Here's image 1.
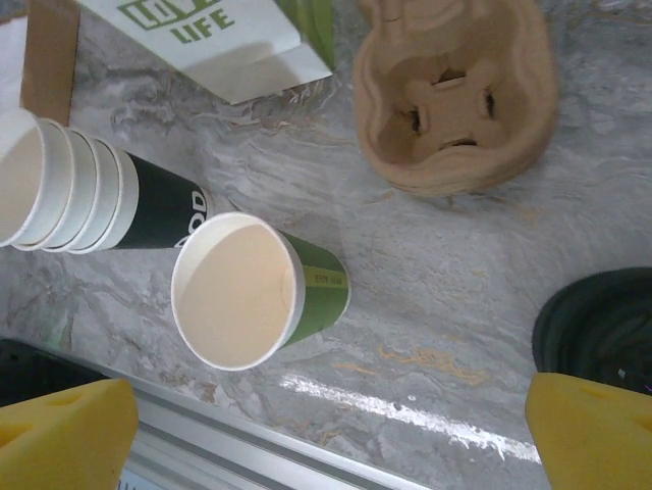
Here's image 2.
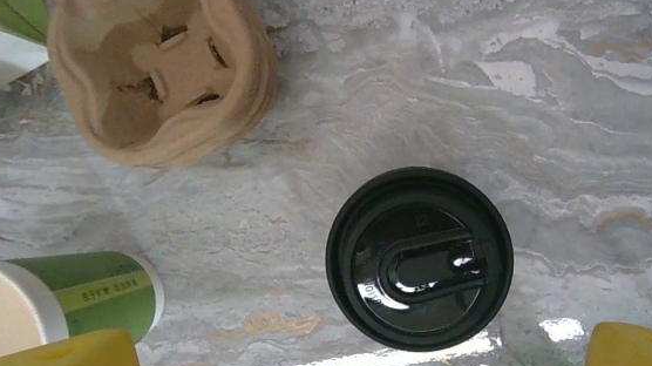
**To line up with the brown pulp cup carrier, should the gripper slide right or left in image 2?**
left

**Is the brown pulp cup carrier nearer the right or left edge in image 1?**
right

